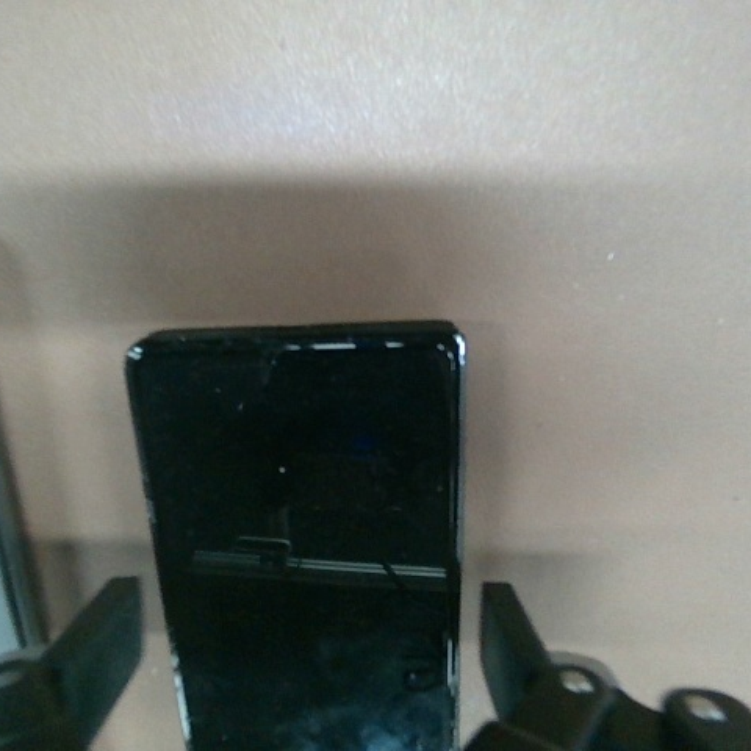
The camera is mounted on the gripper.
> How far the fingers are from the phone near column 299, row 449? Answer in a sentence.
Distance is 5 centimetres.
